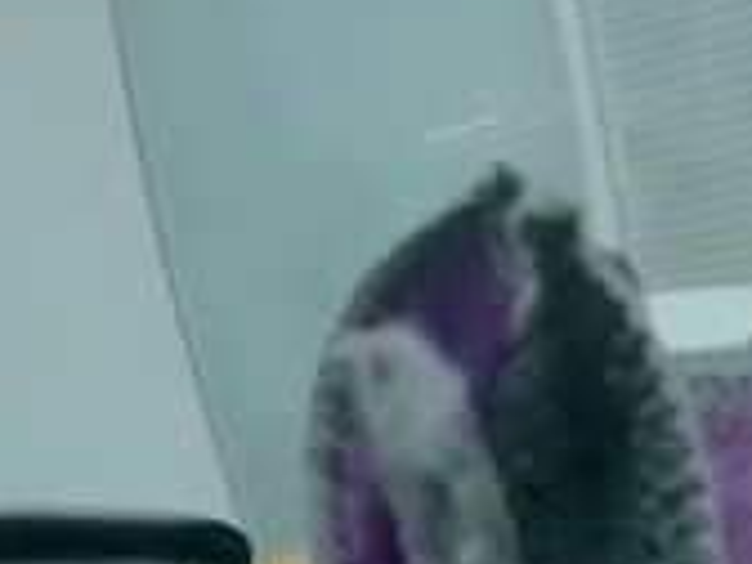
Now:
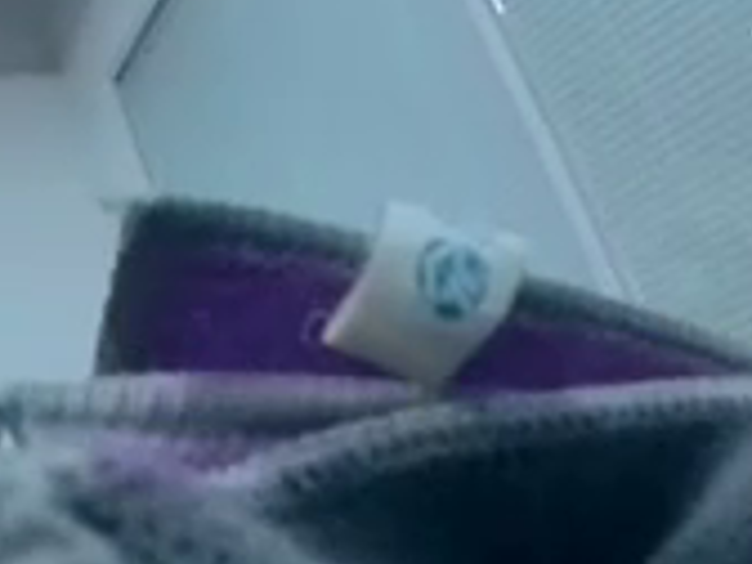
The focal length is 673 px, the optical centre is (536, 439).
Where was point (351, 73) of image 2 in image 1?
out of view
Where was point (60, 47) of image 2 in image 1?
out of view
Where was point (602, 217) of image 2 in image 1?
[595, 88]
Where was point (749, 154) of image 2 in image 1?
out of view
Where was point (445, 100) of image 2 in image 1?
out of view
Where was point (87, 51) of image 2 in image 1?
out of view
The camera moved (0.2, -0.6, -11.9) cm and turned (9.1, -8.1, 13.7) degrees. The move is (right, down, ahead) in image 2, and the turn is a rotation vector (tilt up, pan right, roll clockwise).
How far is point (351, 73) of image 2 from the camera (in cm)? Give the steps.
In image 1: out of view, so can't triangulate
Depth ≈ 114.4 cm
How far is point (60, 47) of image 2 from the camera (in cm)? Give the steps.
In image 1: out of view, so can't triangulate
Depth ≈ 160.0 cm
